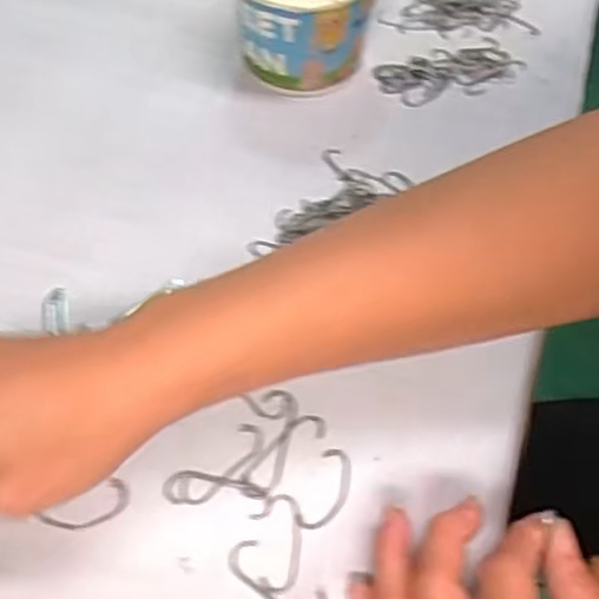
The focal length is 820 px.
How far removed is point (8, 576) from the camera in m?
0.345

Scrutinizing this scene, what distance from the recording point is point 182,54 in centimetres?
54.4

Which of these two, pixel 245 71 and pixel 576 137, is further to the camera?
pixel 245 71

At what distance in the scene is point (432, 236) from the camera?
0.958 feet

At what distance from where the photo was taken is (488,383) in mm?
395

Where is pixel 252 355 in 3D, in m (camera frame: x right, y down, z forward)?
(-0.016, 0.019, 0.287)

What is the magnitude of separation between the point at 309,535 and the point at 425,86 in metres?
0.302

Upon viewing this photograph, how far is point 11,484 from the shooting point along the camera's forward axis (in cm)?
27.5

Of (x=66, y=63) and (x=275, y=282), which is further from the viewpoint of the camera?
(x=66, y=63)

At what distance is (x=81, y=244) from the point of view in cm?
44.8

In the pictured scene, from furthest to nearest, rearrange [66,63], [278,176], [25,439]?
1. [66,63]
2. [278,176]
3. [25,439]

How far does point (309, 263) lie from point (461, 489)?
14.0 centimetres

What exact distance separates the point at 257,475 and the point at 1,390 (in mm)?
139

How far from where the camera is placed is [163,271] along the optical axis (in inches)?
17.23

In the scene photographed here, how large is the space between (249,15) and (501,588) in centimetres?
34.2

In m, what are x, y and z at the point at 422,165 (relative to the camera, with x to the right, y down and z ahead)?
(0.073, -0.080, 0.488)

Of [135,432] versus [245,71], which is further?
[245,71]

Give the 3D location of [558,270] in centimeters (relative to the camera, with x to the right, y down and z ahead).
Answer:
(9.2, -1.1, 29.4)

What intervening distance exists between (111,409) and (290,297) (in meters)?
0.072

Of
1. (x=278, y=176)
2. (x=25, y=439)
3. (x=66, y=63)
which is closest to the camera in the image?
(x=25, y=439)

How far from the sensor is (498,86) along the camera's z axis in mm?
529

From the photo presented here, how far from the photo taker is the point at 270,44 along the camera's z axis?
0.491 m

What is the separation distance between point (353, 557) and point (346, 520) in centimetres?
1.6
